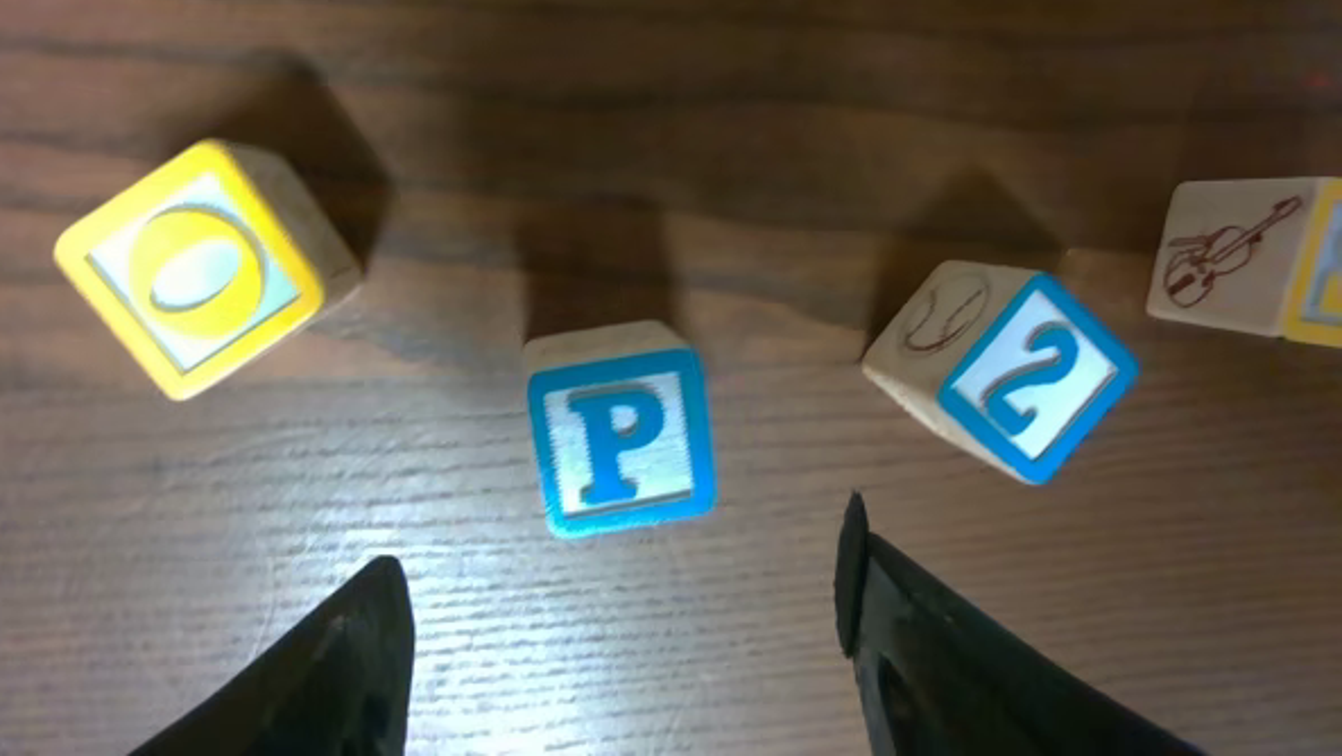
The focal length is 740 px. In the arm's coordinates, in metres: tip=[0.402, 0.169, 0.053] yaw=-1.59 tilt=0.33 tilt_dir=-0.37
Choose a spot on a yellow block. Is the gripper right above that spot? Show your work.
Yellow block: pixel (1313, 295)
Spot straight below the gripper: (589, 527)
Gap right in the picture ~ 0.133 m
Gap up in the picture ~ 0.040 m
Picture right, in the arm's axes = (cos(yaw), sin(yaw)) = (cos(-1.59), sin(-1.59)) = (-0.019, -1.000)
Picture up, in the arm's axes = (-sin(yaw), cos(yaw)) = (1.000, -0.019)
Move = gap right * picture right + gap up * picture up = 0.133 * (-0.019, -1.000) + 0.040 * (1.000, -0.019) = (0.037, -0.134) m
New position = tip + move = (0.402, 0.169) + (0.037, -0.134) = (0.439, 0.035) m
Length of the move = sqrt(0.037**2 + (-0.134)**2) = 0.139 m
Lined up (within 0.02 m)? 0.139 >= 0.02, so no
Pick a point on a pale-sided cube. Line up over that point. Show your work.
Pale-sided cube: pixel (996, 361)
Spot straight below the gripper: (589, 527)
Gap right in the picture ~ 0.071 m
Gap up in the picture ~ 0.028 m
Picture right, in the arm's axes = (cos(yaw), sin(yaw)) = (cos(-1.59), sin(-1.59)) = (-0.019, -1.000)
Picture up, in the arm's axes = (-sin(yaw), cos(yaw)) = (1.000, -0.019)
Move = gap right * picture right + gap up * picture up = 0.071 * (-0.019, -1.000) + 0.028 * (1.000, -0.019) = (0.027, -0.072) m
New position = tip + move = (0.402, 0.169) + (0.027, -0.072) = (0.429, 0.097) m
Length of the move = sqrt(0.027**2 + (-0.072)**2) = 0.077 m
Lined up to begin with (within 0.02 m)? 0.077 >= 0.02, so no
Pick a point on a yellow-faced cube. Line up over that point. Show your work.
Yellow-faced cube: pixel (207, 261)
Spot straight below the gripper: (589, 527)
Gap right in the picture ~ -0.058 m
Gap up in the picture ~ 0.045 m
Picture right, in the arm's axes = (cos(yaw), sin(yaw)) = (cos(-1.59), sin(-1.59)) = (-0.019, -1.000)
Picture up, in the arm's axes = (-sin(yaw), cos(yaw)) = (1.000, -0.019)
Move = gap right * picture right + gap up * picture up = -0.058 * (-0.019, -1.000) + 0.045 * (1.000, -0.019) = (0.046, 0.057) m
New position = tip + move = (0.402, 0.169) + (0.046, 0.057) = (0.448, 0.226) m
Length of the move = sqrt(0.046**2 + 0.057**2) = 0.073 m
Lined up to begin with (within 0.02 m)? 0.073 >= 0.02, so no
